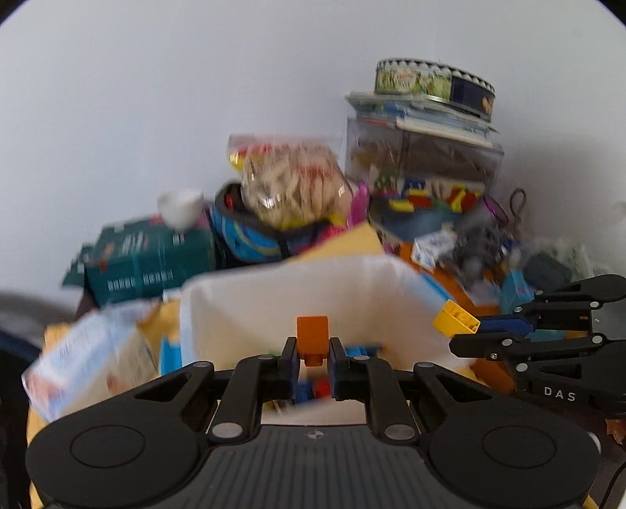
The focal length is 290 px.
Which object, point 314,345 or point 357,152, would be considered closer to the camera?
point 314,345

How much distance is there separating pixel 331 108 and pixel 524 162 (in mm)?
463

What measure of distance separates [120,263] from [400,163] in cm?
54.0

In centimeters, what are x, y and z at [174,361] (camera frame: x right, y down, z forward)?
(-12.8, 7.6, 24.1)

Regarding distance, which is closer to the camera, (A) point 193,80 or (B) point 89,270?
(B) point 89,270

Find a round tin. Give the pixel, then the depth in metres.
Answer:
(434, 84), 0.378 metres

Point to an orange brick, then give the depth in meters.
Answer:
[312, 340], 0.137 meters

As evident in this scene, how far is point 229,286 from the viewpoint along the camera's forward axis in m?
0.302

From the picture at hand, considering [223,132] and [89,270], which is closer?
[89,270]

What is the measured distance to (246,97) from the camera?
532mm

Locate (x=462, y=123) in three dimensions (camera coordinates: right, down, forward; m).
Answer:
(0.260, -0.270, 0.408)

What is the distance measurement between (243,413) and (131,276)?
0.485m

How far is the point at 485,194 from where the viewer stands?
1.849 ft

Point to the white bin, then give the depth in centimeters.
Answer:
[250, 301], 32.2 centimeters

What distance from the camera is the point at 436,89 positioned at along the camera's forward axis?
38.1cm

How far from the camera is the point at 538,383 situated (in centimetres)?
11.4

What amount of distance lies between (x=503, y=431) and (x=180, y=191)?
0.618 metres

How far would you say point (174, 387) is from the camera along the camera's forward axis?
0.082 meters

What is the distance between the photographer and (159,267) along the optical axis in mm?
463

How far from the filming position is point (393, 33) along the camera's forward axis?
0.536m
